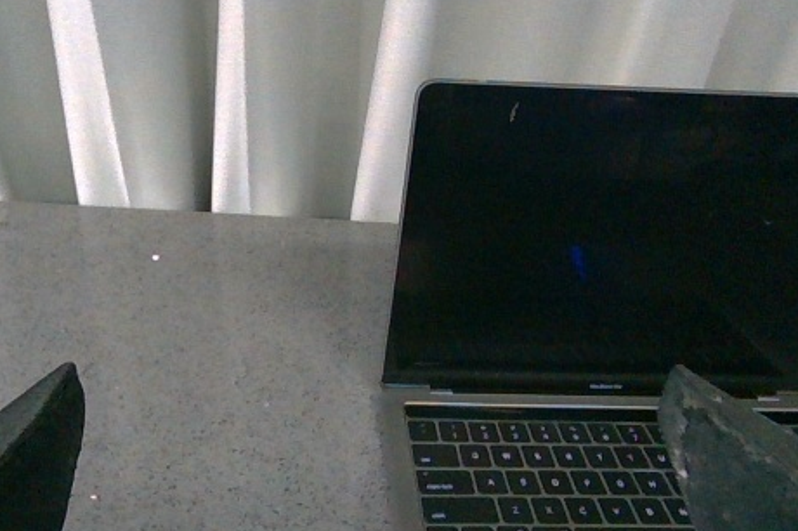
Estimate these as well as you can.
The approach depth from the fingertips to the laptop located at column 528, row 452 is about 0.215 m.
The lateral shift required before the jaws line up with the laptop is 0.126 m right.
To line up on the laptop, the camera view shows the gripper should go down.
